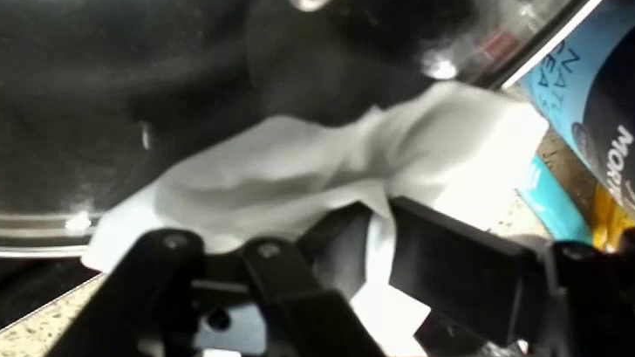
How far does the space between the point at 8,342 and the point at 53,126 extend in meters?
0.25

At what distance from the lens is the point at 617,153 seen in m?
0.22

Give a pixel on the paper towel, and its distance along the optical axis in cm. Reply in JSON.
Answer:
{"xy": [256, 180], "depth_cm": 15.8}

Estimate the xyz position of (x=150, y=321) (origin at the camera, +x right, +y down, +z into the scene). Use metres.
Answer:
(-0.027, 0.023, 0.101)

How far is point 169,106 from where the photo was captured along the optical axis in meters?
0.17

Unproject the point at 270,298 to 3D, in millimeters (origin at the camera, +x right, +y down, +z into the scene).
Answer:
(-8, 19, 103)

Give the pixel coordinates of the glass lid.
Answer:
(64,44)

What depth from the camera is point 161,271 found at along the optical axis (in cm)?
11.3

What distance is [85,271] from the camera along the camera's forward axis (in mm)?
261

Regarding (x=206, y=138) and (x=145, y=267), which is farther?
(x=206, y=138)

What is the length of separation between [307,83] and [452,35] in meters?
0.04

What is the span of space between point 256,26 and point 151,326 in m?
0.10

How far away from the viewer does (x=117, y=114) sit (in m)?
0.17

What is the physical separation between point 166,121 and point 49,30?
0.04 m

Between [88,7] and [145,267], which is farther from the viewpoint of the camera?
[88,7]

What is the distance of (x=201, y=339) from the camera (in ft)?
0.40

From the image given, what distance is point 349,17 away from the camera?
17.0 cm

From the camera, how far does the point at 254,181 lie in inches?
6.23

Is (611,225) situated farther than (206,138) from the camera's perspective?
Yes
